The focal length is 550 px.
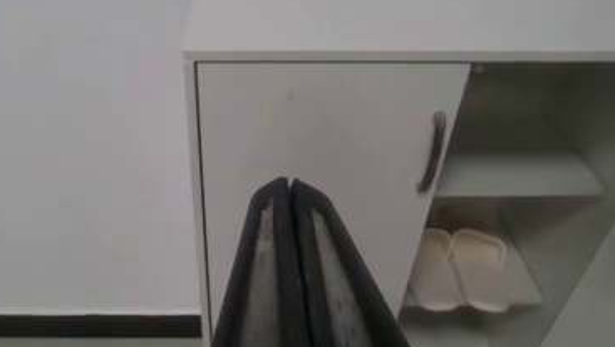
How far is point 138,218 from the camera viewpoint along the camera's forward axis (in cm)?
85.0

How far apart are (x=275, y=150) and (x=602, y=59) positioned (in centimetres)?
27.9

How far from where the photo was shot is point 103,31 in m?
0.677

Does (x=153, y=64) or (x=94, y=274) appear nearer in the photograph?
(x=153, y=64)

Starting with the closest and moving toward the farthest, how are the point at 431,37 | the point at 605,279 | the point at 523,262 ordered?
the point at 431,37 < the point at 605,279 < the point at 523,262

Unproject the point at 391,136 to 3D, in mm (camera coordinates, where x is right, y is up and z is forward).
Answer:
(73, 32, 507)

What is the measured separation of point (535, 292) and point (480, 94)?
28.4cm

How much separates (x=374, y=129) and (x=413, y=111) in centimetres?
3.6

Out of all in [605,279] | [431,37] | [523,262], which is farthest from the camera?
[523,262]

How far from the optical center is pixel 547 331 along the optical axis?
0.759m

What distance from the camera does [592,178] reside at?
68.2 centimetres

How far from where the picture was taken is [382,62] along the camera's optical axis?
463 millimetres

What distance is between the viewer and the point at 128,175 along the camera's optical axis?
798 millimetres

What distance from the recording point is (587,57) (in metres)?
0.488

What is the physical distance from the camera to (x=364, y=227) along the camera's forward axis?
1.870 ft

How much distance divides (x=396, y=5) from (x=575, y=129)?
1.072 feet

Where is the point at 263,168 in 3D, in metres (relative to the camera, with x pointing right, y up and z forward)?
(-0.041, 0.004, 0.504)

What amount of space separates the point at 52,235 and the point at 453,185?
0.619 m

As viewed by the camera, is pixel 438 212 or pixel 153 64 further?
pixel 438 212

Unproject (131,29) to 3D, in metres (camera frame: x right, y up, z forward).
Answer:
(-0.220, 0.179, 0.679)

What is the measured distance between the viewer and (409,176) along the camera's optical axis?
1.766 ft

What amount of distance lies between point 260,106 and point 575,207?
456mm

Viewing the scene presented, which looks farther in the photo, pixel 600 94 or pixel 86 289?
pixel 86 289
